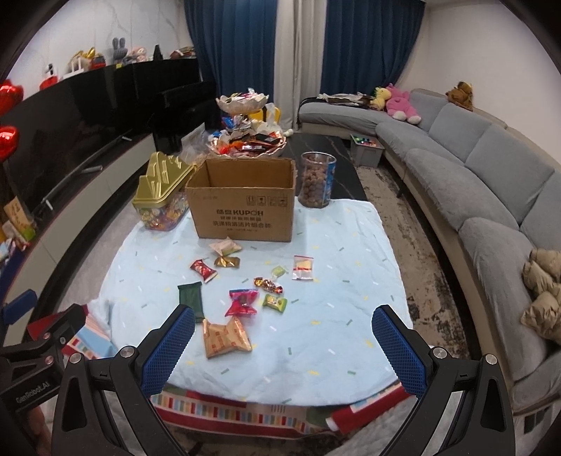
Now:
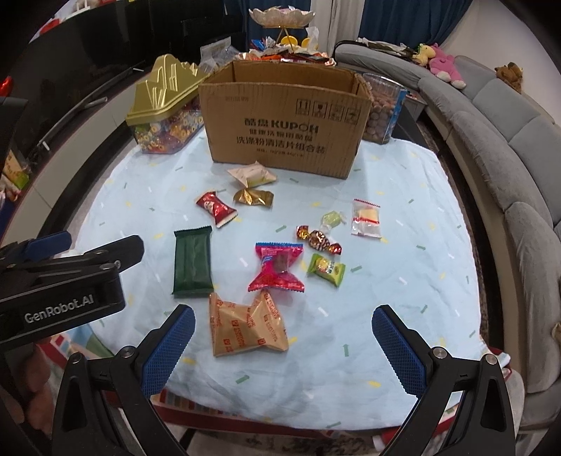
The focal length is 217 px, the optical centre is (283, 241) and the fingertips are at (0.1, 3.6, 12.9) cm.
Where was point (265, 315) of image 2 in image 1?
[235, 329]
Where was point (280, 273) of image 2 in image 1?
[243, 305]
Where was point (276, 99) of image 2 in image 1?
[234, 196]
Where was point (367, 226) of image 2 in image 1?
[303, 272]
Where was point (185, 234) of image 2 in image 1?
[184, 287]
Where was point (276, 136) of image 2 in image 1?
[238, 220]
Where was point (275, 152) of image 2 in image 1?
[238, 230]
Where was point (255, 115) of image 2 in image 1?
[222, 207]
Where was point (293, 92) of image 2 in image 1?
[243, 192]
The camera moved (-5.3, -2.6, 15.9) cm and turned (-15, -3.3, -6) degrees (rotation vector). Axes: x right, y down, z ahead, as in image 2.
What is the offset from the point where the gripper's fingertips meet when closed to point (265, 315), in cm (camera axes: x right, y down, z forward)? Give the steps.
In image 1: (235, 329)
Lens distortion: too large to triangulate
Depth ≈ 20.1 cm
Right of the camera ≈ -1.8 cm
Down from the camera ≈ 7.2 cm
From the fingertips = (right, down, depth) - fingertips = (-1.8, 7.2, 20.1) - (0.1, 3.6, 12.9) = (-1.9, 3.6, 7.2) cm
Would closing now pinch that exact spot? no
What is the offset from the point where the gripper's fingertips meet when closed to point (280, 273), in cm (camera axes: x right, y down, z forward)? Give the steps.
In image 1: (243, 305)
Lens distortion: too large to triangulate
Depth ≈ 21.9 cm
Right of the camera = (x - centre x) · depth / focal length = (280 - 283) · 21.9 / 217 = -0.3 cm
Down from the camera = (y - centre y) · depth / focal length = (273 - 241) · 21.9 / 217 = 3.2 cm
From the fingertips = (right, down, depth) - fingertips = (-0.3, 3.2, 21.9) - (0.1, 3.6, 12.9) = (-0.4, -0.4, 9.0) cm
Would closing now pinch that exact spot? no
